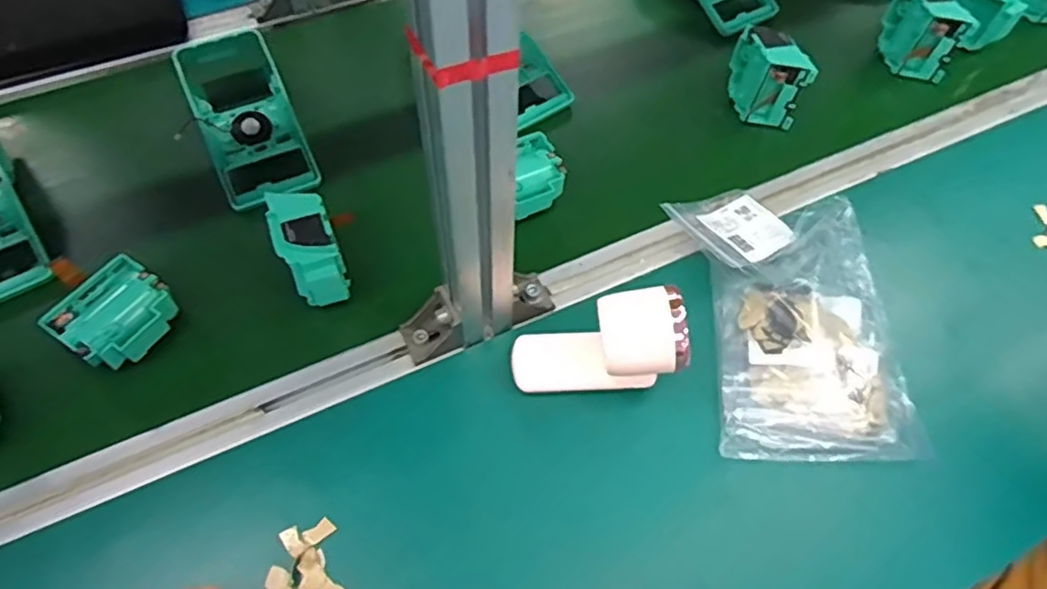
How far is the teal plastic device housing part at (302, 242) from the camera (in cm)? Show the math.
Endpoints: (287, 193), (326, 306)
Actual span ≈ 9.4 cm
Apparent span = √((326 - 287)² + (306 - 193)²) = 120 px
Focal length ≈ 660 px
Depth = focal length × actual span / apparent span = 660 × 9.4 / 120 = 51.7 cm
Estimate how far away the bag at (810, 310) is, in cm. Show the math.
Endpoints: (742, 190), (805, 461)
Actual span ≈ 21.6 cm
Apparent span = √((805 - 742)² + (461 - 190)²) = 278 px
Depth = focal length × actual span / apparent span = 660 × 21.6 / 278 = 51.3 cm
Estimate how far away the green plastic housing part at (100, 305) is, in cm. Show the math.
Endpoints: (155, 274), (75, 354)
Actual span ≈ 8.7 cm
Apparent span = √((155 - 75)² + (354 - 274)²) = 113 px
Depth = focal length × actual span / apparent span = 660 × 8.7 / 113 = 50.8 cm
